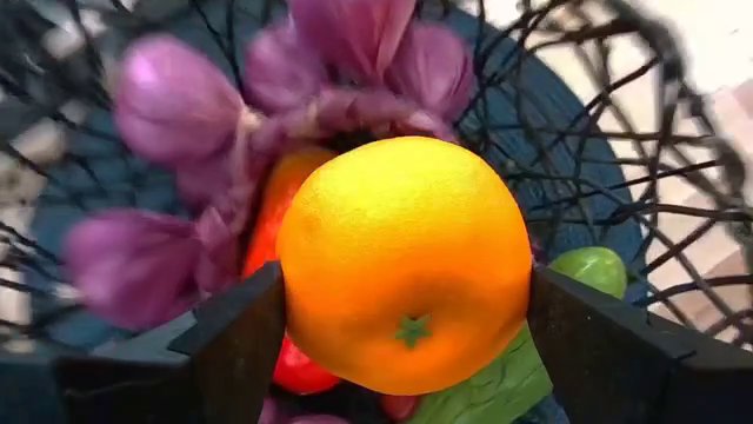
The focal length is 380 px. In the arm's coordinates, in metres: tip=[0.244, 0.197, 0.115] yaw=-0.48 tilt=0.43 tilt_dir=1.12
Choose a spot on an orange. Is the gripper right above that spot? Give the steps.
Orange: at (404, 249)
Where the gripper would land: (414, 281)
Gap right in the picture ≈ -0.004 m
Gap up in the picture ≈ 0.009 m
Picture right, in the arm's axes = (cos(yaw), sin(yaw)) = (cos(-0.48), sin(-0.48)) = (0.887, -0.462)
Picture up, in the arm's axes = (-sin(yaw), cos(yaw)) = (0.462, 0.887)
Move = gap right · picture right + gap up · picture up = -0.004 · (0.887, -0.462) + 0.009 · (0.462, 0.887) = (0.001, 0.010) m
New position = tip + move = (0.244, 0.197) + (0.001, 0.010) = (0.245, 0.207) m
Length of the move = √(0.001² + 0.010²) = 0.010 m
Lined up (within 0.02 m)? 0.010 < 0.02, so yes
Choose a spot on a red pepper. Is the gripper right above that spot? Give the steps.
Red pepper: at (301, 377)
Where the gripper would land: (414, 281)
Gap right in the picture ≈ -0.044 m
Gap up in the picture ≈ -0.044 m
Picture right, in the arm's axes = (cos(yaw), sin(yaw)) = (cos(-0.48), sin(-0.48)) = (0.887, -0.462)
Picture up, in the arm's axes = (-sin(yaw), cos(yaw)) = (0.462, 0.887)
Move = gap right · picture right + gap up · picture up = -0.044 · (0.887, -0.462) + (-0.044) · (0.462, 0.887) = (-0.059, -0.019) m
New position = tip + move = (0.244, 0.197) + (-0.059, -0.019) = (0.185, 0.178) m
Length of the move = √((-0.059)² + (-0.019)²) = 0.062 m
Lined up (within 0.02 m)? 0.062 ≥ 0.02, so no
